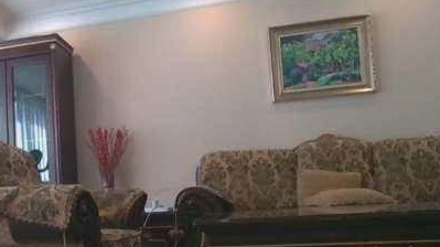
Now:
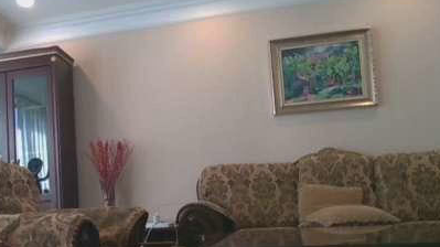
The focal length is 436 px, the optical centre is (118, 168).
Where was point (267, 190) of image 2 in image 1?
[266, 175]
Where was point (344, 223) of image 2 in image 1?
[343, 204]
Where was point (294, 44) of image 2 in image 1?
[294, 31]
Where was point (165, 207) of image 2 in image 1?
[164, 193]
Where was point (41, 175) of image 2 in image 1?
[40, 167]
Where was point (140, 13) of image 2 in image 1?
[139, 2]
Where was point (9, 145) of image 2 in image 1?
[8, 135]
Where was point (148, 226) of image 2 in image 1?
[147, 210]
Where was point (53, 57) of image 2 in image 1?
[53, 45]
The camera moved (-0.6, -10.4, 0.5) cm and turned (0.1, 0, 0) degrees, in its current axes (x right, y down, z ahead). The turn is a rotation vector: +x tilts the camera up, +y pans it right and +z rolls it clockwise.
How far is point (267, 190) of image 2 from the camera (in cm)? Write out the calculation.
Same point in image 1: (266, 175)
Lens distortion: small
Corrected for the turn = (266, 175) rotated by (-0.1, 0, 0) degrees = (266, 176)
Shift in y = 176 - 190 = -14 px
Pixels from centre = 176 - 168 = 8 px
Depth = (focal length * move down - pixels from centre * move ahead) / shift = (436 * (-10.4) - 8 * 0.5) / (-14) = (-4534.4 - 4) / (-14) = -4538.4 / (-14) = 324.2 cm
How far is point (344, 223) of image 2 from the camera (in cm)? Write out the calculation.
Same point in image 1: (343, 204)
Lens distortion: small
Corrected for the turn = (343, 204) rotated by (-0.1, 0, 0) degrees = (343, 205)
Shift in y = 205 - 223 = -18 px
Pixels from centre = 205 - 168 = 37 px
Depth = (focal length * move down - pixels from centre * move ahead) / shift = (436 * (-10.4) - 37 * 0.5) / (-18) = (-4534.4 - 18.5) / (-18) = -4552.9 / (-18) = 252.9 cm
